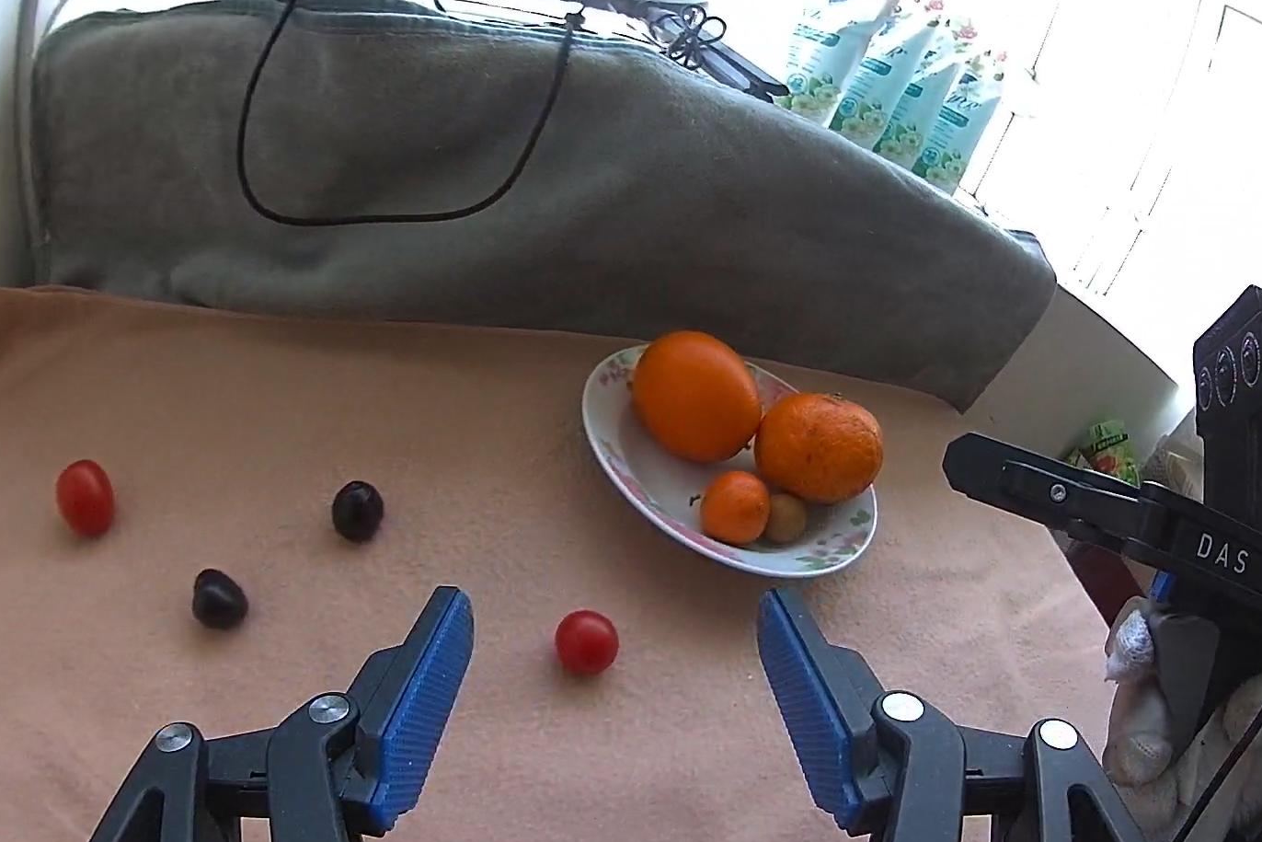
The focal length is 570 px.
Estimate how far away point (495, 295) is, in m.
0.311
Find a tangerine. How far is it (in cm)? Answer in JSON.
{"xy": [695, 397], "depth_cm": 28.7}
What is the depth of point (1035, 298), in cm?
41.5
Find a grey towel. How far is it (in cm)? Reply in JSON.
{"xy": [670, 201], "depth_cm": 29.3}
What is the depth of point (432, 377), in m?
0.306
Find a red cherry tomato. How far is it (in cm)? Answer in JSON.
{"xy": [588, 641], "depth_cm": 20.3}
